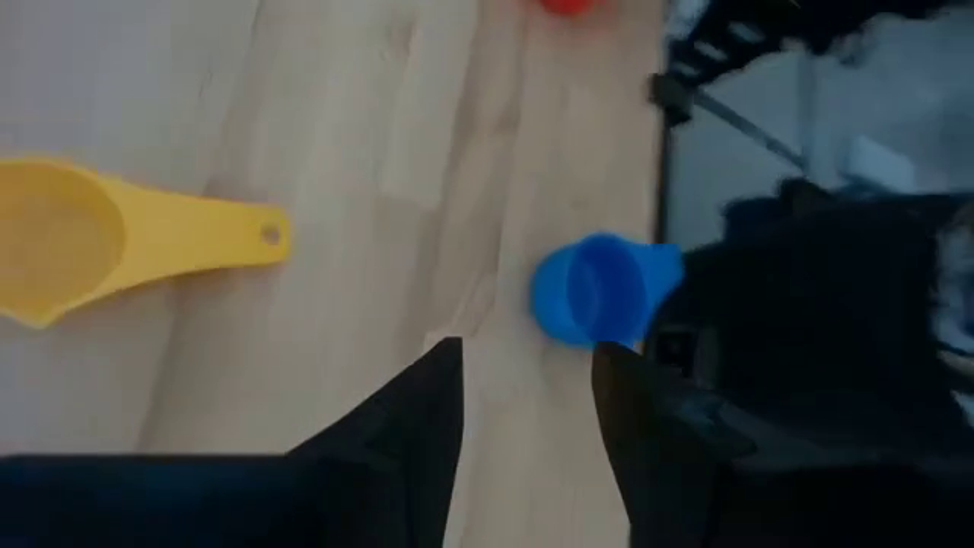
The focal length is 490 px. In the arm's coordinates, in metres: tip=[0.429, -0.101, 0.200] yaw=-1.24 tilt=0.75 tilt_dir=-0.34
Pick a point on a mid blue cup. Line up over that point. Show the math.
Mid blue cup: at (603, 282)
Spot straight below the gripper: (330, 377)
Gap right in the picture ≈ 0.195 m
Gap up in the picture ≈ 0.073 m
Picture right, in the arm's axes = (cos(yaw), sin(yaw)) = (cos(-1.24), sin(-1.24)) = (0.325, -0.946)
Picture up, in the arm's axes = (-sin(yaw), cos(yaw)) = (0.946, 0.325)
Move = gap right * picture right + gap up * picture up = 0.195 * (0.325, -0.946) + 0.073 * (0.946, 0.325) = (0.132, -0.161) m
Target = tip + move = (0.429, -0.101) + (0.132, -0.161) = (0.561, -0.262) m
Length of the move = sqrt(0.132^2 + (-0.161)^2) = 0.208 m
Lined up before the move (within 0.02 m)? 0.208 >= 0.02, so no
